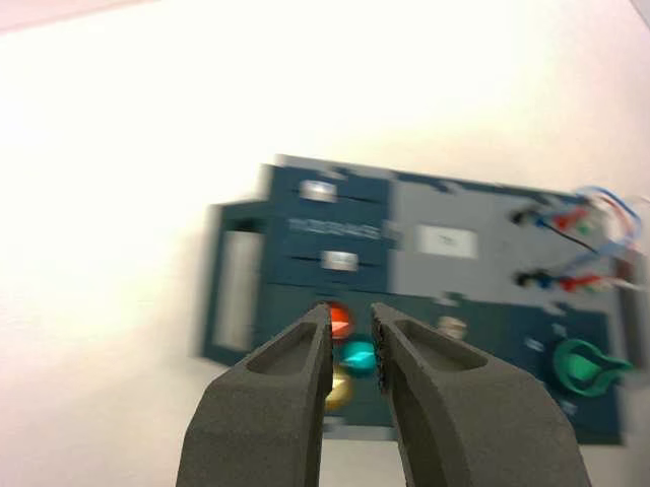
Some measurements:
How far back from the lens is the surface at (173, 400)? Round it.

38 cm

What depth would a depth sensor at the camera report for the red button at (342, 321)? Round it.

33 cm

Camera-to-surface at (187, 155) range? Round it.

44 cm

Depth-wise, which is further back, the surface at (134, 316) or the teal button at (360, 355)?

the surface at (134, 316)

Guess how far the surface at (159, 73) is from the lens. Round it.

46 cm

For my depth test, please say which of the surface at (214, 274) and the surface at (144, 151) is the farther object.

the surface at (144, 151)

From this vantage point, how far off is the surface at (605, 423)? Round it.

35 cm

